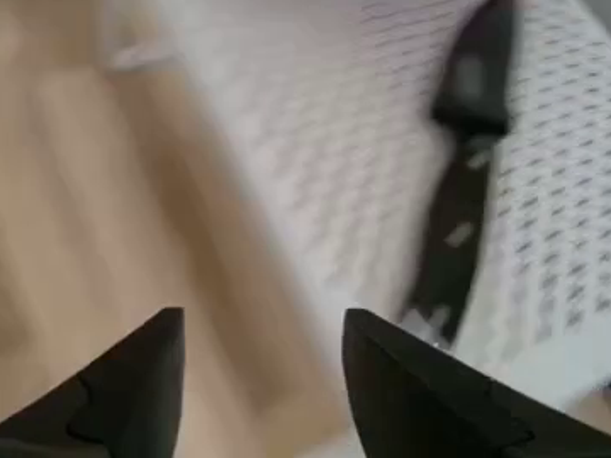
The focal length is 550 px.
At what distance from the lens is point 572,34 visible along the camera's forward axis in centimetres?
29.4

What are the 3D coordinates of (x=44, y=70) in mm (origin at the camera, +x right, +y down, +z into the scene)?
(-180, -111, 360)

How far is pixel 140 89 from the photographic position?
0.38m

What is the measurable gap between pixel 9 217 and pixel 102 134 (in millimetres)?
83

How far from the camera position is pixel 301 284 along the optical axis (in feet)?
0.64

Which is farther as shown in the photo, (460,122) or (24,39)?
(24,39)

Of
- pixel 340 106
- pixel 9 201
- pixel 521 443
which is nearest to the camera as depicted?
pixel 521 443

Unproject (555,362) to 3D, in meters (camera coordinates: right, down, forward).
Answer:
(0.086, 0.047, 0.209)

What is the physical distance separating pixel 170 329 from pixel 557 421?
0.06 m

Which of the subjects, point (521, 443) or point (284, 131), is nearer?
point (521, 443)

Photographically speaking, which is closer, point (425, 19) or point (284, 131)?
point (284, 131)

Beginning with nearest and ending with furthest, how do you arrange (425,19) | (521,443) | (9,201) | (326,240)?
(521,443), (326,240), (425,19), (9,201)

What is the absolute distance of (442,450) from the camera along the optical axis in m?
0.07

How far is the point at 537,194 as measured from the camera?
0.793ft

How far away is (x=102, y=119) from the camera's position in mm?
356

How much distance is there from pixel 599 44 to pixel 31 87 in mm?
331

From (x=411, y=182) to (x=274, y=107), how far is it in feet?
0.20

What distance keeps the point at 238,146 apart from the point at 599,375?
0.15 meters

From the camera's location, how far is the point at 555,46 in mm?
286

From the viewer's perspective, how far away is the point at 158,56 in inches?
15.38

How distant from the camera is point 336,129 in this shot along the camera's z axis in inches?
9.01

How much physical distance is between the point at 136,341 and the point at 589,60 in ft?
0.91

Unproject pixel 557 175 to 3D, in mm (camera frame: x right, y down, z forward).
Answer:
(103, -22, 249)
